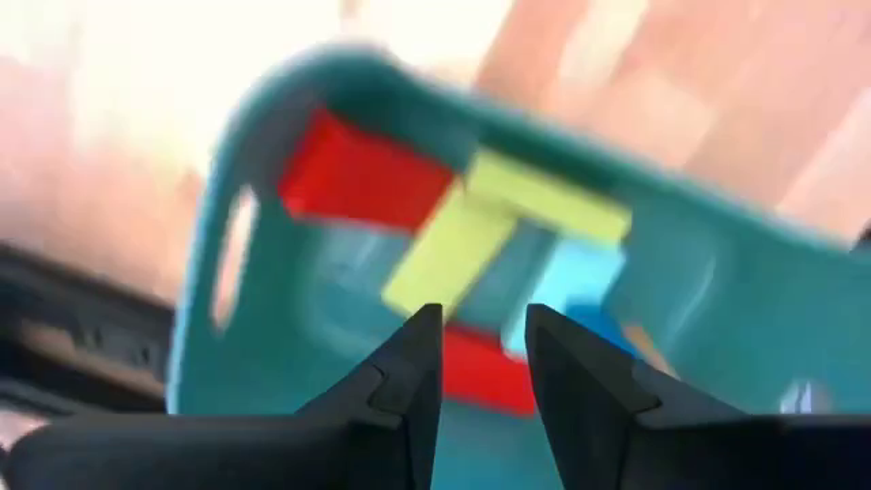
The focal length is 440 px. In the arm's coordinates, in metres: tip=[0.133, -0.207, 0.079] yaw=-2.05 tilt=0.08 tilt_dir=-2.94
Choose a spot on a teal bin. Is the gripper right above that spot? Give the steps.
Teal bin: pixel (259, 150)
Where the gripper would land: (455, 225)
Offset right in the image ≈ -0.056 m
Offset up in the image ≈ 0.038 m
Image right, in the arm's axes = (cos(yaw), sin(yaw)) = (cos(-2.05), sin(-2.05)) = (-0.461, -0.887)
Image up, in the arm's axes = (-sin(yaw), cos(yaw)) = (0.887, -0.461)
Move = offset right × image right + offset up × image up = -0.056 × (-0.461, -0.887) + 0.038 × (0.887, -0.461) = (0.060, 0.032) m
New position = tip + move = (0.133, -0.207) + (0.060, 0.032) = (0.193, -0.175) m
Length of the move = √(0.060² + 0.032²) = 0.068 m
Lined up (within 0.02 m)? 0.068 ≥ 0.02, so no
